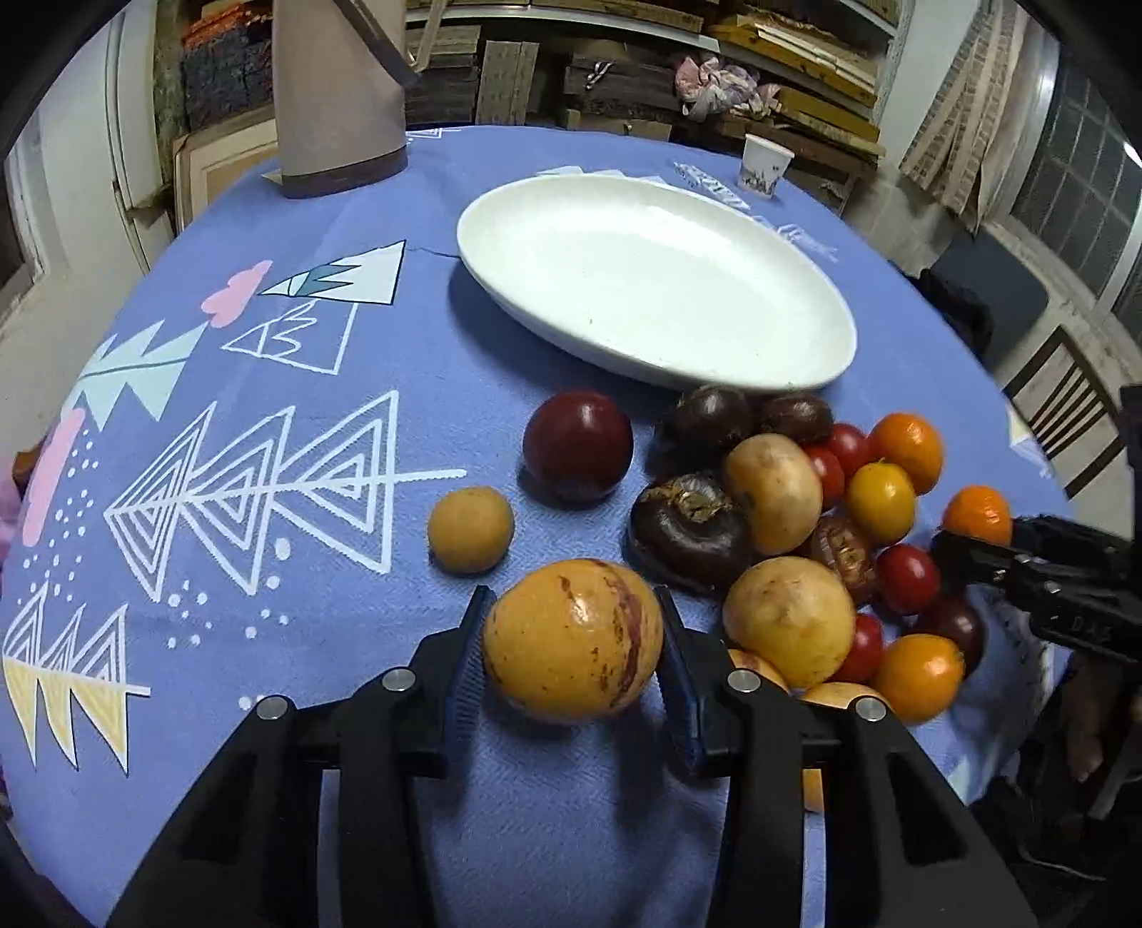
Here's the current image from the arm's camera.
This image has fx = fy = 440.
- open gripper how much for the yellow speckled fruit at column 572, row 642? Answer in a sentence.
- The yellow speckled fruit at column 572, row 642 measures 41 millimeters across.
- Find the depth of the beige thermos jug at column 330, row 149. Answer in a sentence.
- Measured from the camera, the beige thermos jug at column 330, row 149 is 301 millimeters away.
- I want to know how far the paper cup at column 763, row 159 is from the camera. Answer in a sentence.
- The depth of the paper cup at column 763, row 159 is 429 millimeters.
